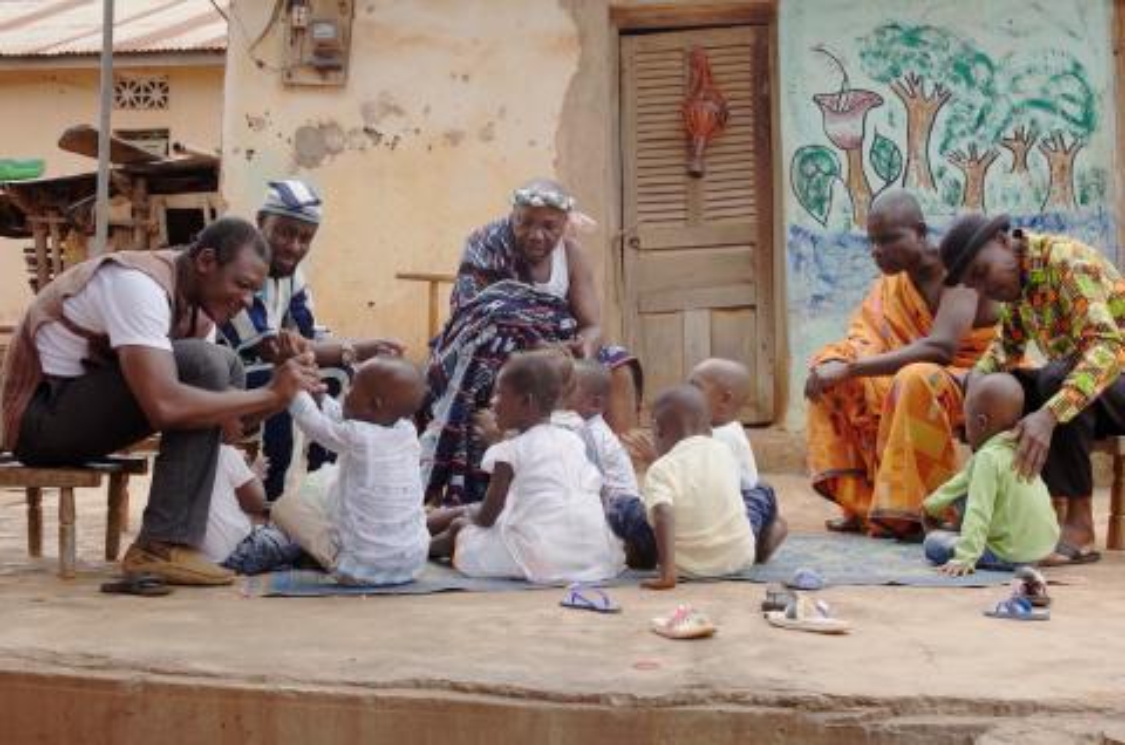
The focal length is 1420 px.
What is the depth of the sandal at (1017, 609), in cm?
358.2
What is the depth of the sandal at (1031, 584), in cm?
377.7
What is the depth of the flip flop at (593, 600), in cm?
361.3
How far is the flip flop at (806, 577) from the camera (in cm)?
400.0
